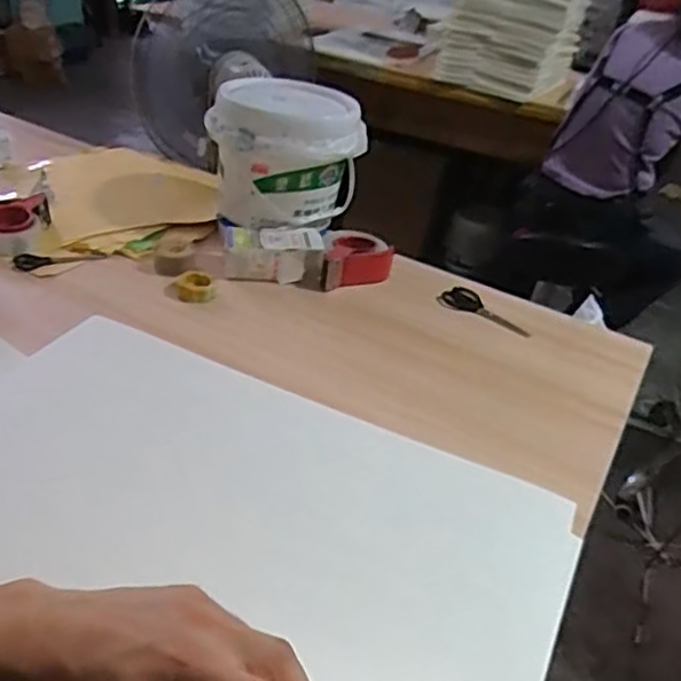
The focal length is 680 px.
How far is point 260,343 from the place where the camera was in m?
1.069

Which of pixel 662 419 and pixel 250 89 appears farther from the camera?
pixel 662 419

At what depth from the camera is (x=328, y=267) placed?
1.206 m

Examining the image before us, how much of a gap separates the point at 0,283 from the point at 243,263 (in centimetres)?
40.3

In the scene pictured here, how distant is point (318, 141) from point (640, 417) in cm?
171.6

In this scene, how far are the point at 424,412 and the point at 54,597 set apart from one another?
71.1 cm

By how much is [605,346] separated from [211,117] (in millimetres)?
774

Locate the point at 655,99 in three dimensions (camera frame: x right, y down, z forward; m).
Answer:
(0.795, -0.611, 1.995)

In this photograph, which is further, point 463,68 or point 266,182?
point 463,68

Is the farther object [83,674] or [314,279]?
[314,279]

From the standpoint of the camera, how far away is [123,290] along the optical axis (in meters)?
1.112

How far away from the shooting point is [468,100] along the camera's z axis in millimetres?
2677

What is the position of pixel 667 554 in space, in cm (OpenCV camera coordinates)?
(89.0, 60.1, 197.1)

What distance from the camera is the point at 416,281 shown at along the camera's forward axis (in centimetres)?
129.1

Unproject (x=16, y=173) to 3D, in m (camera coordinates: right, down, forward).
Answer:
(-0.670, -0.341, 1.368)

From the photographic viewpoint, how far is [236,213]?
1.233 m

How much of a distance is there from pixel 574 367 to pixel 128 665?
3.053 ft

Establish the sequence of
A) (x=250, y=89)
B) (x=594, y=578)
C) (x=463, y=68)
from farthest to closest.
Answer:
1. (x=463, y=68)
2. (x=594, y=578)
3. (x=250, y=89)

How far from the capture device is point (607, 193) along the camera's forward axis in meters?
2.141

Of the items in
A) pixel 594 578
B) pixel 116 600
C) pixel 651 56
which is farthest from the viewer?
pixel 651 56

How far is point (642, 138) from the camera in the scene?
2.041 metres

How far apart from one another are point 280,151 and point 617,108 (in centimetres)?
123.0

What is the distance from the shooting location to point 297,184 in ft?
4.010
